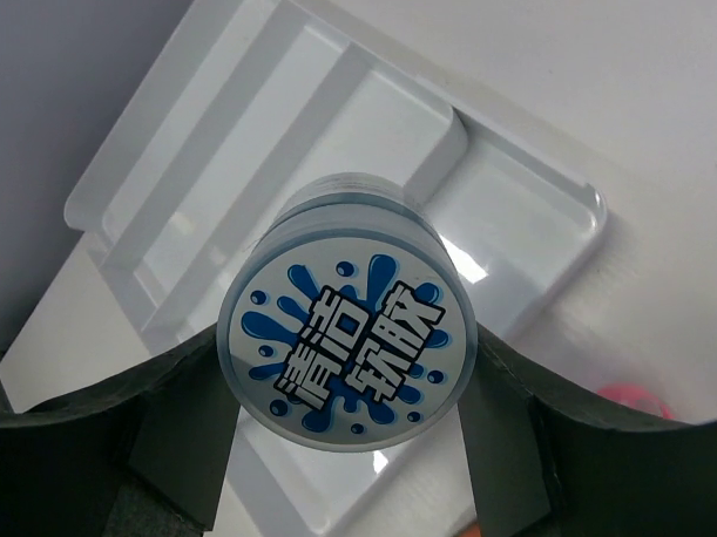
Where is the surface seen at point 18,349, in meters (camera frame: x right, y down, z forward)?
(-0.355, 0.085, 0.483)

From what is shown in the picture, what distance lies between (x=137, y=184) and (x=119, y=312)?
0.390ft

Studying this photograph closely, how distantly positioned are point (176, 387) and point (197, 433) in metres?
0.016

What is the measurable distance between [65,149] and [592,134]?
0.450m

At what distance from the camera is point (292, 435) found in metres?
0.120

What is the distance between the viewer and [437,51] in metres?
0.309

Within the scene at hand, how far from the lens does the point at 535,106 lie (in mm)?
273

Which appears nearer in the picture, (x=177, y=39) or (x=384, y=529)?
(x=384, y=529)

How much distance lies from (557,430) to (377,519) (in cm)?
25.6

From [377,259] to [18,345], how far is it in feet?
1.746

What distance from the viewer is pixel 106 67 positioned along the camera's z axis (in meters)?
0.416

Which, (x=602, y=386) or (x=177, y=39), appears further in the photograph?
(x=177, y=39)

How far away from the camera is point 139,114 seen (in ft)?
1.336

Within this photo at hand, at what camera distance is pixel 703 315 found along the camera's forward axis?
0.726ft

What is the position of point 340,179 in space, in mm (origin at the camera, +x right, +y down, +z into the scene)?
(-6, -28, 148)

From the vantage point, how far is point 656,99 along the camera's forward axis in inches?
9.61

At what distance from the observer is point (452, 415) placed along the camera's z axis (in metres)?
0.268

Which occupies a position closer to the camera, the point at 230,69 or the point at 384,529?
the point at 384,529

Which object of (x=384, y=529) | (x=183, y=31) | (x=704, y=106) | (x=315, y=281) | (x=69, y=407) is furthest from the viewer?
(x=183, y=31)

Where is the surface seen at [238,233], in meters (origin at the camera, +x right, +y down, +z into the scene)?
(-0.092, -0.027, 0.356)

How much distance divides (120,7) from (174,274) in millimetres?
236

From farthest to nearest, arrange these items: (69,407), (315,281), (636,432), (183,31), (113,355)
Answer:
(113,355) > (183,31) > (315,281) > (69,407) > (636,432)

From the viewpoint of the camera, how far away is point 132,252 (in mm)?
401
